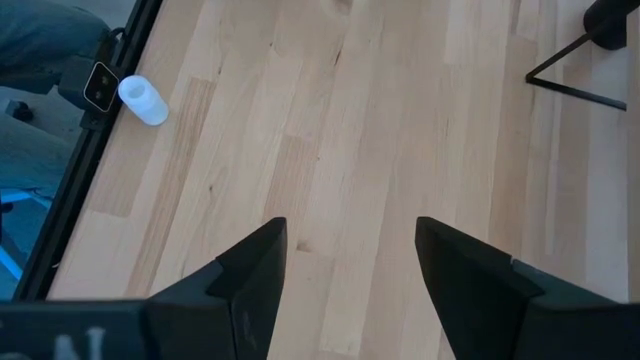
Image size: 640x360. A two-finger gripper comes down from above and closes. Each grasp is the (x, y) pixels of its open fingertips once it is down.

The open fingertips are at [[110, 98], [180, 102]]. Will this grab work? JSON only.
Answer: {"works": true}

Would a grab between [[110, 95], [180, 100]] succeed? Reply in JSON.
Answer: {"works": true}

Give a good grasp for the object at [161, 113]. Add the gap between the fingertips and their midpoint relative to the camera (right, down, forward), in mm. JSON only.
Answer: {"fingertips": [[123, 116], [166, 87]], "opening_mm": 53, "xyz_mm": [-186, -80, 343]}

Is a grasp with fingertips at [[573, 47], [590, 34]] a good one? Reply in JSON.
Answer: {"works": false, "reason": "too_narrow"}

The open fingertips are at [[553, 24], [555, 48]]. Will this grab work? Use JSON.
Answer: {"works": false, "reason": "finger_hits_object"}

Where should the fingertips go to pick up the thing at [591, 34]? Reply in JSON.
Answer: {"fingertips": [[570, 34], [584, 51]]}

